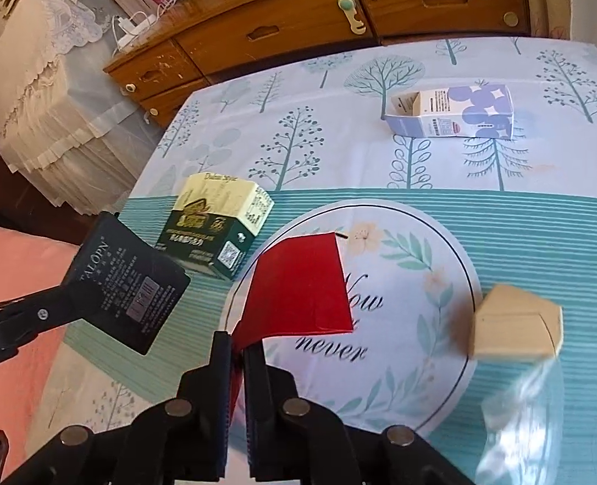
Question: Estimate depth: the red box at [297, 289].
Answer: Around 13.5 centimeters.

Question: The surface at [259, 31] vs the surface at [272, 431], which is nearer the lens?
Answer: Closer: the surface at [272, 431]

Question: Measure the surface at [117, 408] to the surface at [230, 124], straight line.
Answer: Somewhere around 36.8 centimeters.

